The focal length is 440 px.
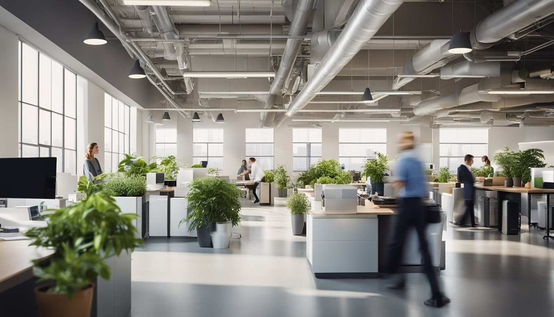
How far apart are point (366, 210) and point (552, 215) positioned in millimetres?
6444

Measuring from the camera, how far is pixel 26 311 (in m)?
3.00

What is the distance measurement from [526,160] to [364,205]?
6.11 m

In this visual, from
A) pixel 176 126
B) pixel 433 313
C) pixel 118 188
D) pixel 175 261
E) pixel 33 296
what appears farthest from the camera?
pixel 176 126

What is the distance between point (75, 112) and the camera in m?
10.8

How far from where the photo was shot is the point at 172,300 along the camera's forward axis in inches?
181

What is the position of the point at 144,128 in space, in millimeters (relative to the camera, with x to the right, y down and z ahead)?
(-6063, -1353, 20125)

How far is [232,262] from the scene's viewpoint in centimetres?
648

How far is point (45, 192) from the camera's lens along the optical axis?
12.1 ft

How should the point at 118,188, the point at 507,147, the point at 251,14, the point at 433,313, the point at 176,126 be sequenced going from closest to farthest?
the point at 433,313, the point at 118,188, the point at 251,14, the point at 507,147, the point at 176,126

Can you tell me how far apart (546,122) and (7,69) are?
18700mm

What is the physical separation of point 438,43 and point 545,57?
4.80 m

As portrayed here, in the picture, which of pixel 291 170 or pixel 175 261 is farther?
pixel 291 170

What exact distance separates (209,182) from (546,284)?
517 centimetres

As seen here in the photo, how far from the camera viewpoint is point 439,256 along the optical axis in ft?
18.8

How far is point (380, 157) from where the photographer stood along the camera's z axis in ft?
24.5

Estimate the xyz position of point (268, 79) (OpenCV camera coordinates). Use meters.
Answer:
(-0.29, -2.67, 14.83)

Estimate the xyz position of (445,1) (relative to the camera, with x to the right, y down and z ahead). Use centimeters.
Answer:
(341, -318, 886)

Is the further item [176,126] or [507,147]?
[176,126]

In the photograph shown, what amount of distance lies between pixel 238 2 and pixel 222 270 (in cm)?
510

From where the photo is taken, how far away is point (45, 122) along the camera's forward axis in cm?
884

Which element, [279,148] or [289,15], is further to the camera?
[279,148]

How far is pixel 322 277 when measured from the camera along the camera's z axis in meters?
5.50
